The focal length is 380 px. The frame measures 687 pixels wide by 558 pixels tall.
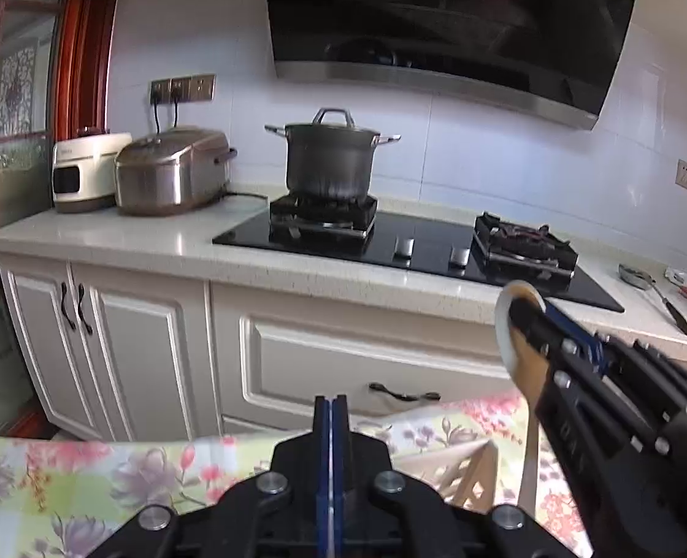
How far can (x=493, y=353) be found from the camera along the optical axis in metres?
0.598

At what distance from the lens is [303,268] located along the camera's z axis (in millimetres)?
591

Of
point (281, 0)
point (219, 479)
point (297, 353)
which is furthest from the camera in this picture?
point (281, 0)

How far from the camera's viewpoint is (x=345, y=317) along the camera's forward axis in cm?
61.5

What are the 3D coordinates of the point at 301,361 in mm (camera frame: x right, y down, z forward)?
(-75, 148, 666)

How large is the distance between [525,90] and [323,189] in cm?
61.3

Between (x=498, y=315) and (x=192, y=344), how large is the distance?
0.633 meters

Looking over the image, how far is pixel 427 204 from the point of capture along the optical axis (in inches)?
42.81

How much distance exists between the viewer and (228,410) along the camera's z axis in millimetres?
749

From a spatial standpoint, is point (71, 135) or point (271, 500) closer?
point (271, 500)

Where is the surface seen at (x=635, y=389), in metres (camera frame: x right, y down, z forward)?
(0.140, 0.048, 0.136)

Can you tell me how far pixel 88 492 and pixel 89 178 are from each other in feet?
2.934

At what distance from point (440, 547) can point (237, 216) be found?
87.7 cm

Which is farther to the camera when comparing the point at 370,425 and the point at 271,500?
the point at 370,425

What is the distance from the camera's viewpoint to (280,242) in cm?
69.7

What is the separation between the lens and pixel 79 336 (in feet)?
2.504

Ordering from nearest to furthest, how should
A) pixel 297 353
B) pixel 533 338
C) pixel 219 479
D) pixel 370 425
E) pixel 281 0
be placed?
pixel 533 338 < pixel 219 479 < pixel 370 425 < pixel 297 353 < pixel 281 0

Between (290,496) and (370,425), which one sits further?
(370,425)

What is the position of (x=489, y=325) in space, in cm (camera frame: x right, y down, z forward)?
(23.2, 7.0, 56.9)

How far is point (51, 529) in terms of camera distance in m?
0.202

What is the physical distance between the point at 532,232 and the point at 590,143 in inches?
18.19

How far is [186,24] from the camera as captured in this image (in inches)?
38.92

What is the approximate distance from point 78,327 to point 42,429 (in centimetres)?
72.1
